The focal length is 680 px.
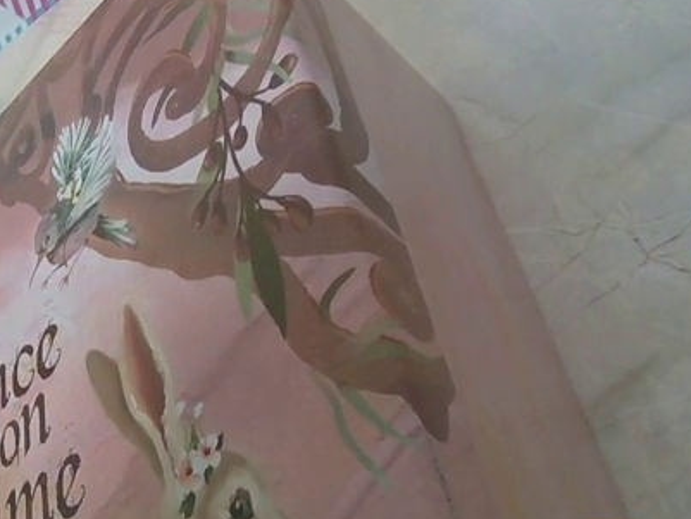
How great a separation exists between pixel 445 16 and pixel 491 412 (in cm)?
14.4

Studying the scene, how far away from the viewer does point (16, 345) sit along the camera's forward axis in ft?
0.43

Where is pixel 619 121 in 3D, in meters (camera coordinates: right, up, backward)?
(0.063, 0.032, -0.167)

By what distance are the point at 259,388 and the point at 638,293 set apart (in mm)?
97

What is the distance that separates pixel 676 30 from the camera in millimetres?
166

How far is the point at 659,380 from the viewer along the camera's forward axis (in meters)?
0.14

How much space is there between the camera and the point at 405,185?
0.11 meters

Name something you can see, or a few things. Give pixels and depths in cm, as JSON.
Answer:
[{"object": "tin", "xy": [238, 409], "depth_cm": 9.1}]

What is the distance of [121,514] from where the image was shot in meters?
0.10

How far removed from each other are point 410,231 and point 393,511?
0.143ft

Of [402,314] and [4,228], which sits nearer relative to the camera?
[402,314]

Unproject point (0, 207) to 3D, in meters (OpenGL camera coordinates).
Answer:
(-0.081, 0.012, -0.153)

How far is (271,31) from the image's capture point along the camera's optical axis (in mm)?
112

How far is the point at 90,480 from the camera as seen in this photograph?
10.5 cm

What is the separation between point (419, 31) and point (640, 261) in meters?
0.10

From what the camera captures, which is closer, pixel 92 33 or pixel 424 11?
pixel 92 33

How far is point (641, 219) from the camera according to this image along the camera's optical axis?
157 millimetres

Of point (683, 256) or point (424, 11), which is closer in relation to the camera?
point (683, 256)
